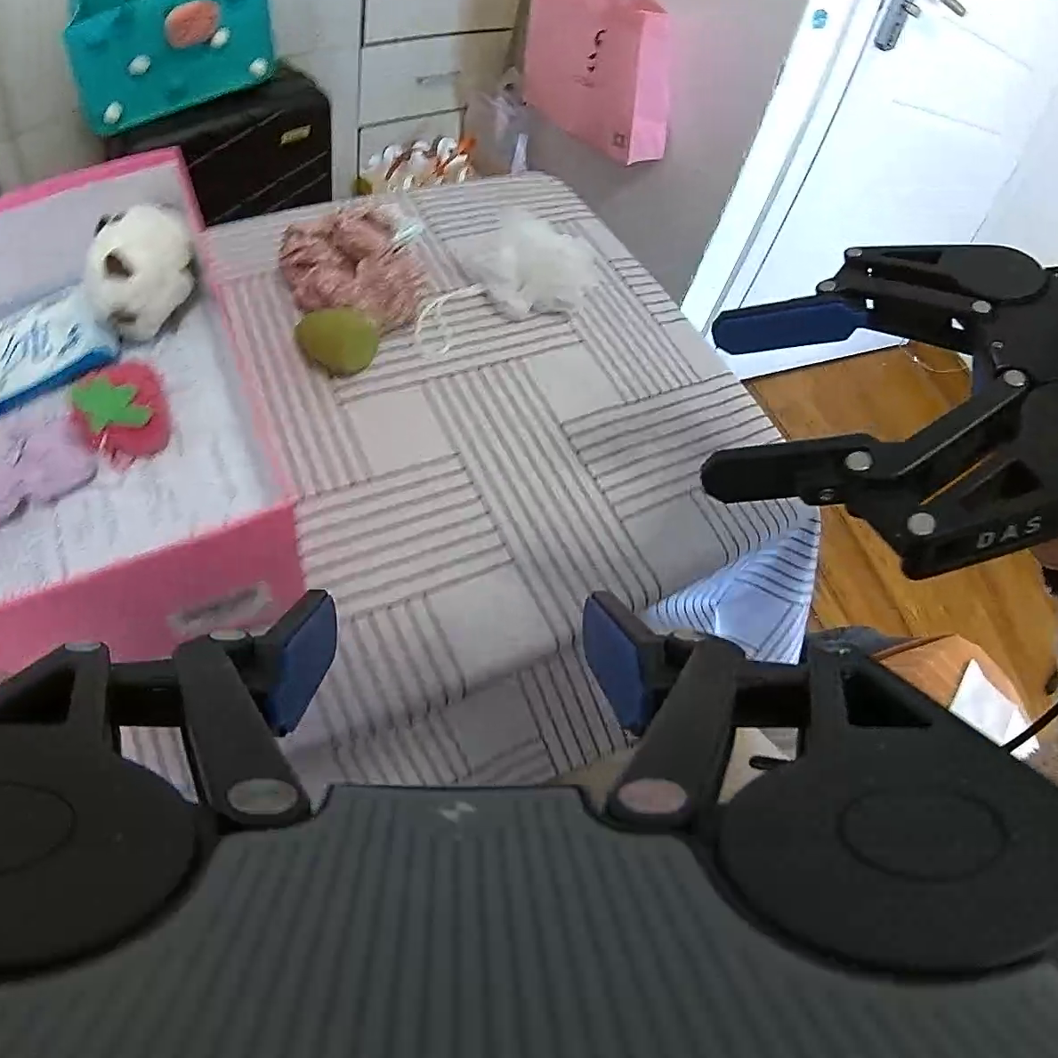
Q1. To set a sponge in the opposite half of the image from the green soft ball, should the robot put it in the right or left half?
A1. right

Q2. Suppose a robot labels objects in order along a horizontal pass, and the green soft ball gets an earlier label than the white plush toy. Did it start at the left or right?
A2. right

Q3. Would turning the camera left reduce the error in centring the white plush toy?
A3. yes

